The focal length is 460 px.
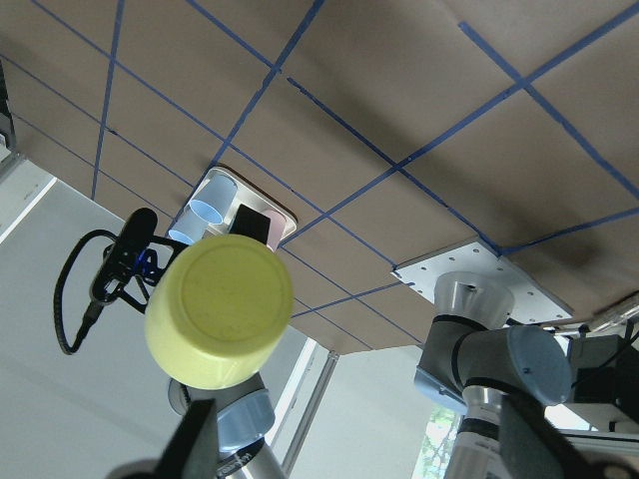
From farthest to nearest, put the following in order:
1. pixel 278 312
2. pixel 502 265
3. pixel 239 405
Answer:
1. pixel 502 265
2. pixel 239 405
3. pixel 278 312

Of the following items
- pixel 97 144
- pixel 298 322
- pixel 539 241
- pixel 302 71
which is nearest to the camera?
pixel 302 71

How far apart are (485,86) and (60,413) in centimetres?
223.9

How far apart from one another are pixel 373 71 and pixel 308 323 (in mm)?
1058

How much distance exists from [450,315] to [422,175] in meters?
0.288

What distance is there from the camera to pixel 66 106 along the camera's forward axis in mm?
1010

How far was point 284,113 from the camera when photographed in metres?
0.745

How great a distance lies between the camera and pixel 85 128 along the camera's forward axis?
1061 mm

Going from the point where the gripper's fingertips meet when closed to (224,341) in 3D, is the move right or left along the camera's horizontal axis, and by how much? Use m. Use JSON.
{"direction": "left", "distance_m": 0.080}

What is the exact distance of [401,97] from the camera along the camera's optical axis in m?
0.624

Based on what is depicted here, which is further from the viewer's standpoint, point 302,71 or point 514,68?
point 302,71

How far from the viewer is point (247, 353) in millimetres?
329

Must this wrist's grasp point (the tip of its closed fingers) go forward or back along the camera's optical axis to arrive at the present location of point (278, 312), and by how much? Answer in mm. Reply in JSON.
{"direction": "forward", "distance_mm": 182}

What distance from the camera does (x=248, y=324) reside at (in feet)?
1.095

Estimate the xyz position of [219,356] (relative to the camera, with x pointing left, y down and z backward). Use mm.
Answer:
(71, 81, -323)

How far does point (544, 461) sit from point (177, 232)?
1.082 meters

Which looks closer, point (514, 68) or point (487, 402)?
point (514, 68)

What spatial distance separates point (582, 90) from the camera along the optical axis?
51.3 cm

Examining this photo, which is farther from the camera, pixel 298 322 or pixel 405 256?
pixel 298 322

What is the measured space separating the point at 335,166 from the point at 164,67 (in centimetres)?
33.0

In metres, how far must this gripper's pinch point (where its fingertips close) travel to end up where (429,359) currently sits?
0.691

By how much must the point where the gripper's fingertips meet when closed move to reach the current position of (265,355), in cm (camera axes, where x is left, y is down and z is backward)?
(5.3, 2.8, -18.1)

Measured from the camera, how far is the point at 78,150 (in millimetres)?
1170

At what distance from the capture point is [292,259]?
1.179 m

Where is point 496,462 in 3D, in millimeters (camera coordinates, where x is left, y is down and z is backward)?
(-231, 295, -612)

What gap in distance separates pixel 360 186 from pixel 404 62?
272 mm

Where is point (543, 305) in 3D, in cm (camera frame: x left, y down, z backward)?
(-41.9, 12.5, -87.5)
